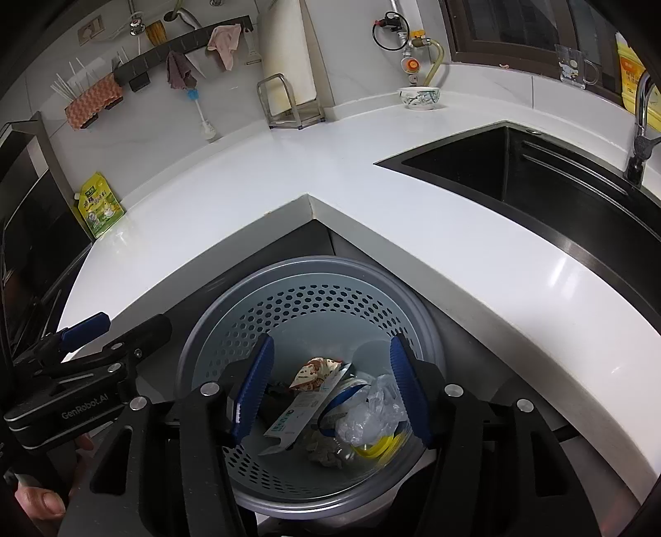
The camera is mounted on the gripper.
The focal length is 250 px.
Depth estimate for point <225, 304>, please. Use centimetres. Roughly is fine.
Close to 28 centimetres.

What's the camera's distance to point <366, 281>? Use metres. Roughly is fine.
Looks like 0.27 metres.

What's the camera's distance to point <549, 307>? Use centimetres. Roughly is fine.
It's roughly 11 centimetres from the lens.

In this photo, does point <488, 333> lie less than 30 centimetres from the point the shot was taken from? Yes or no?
yes

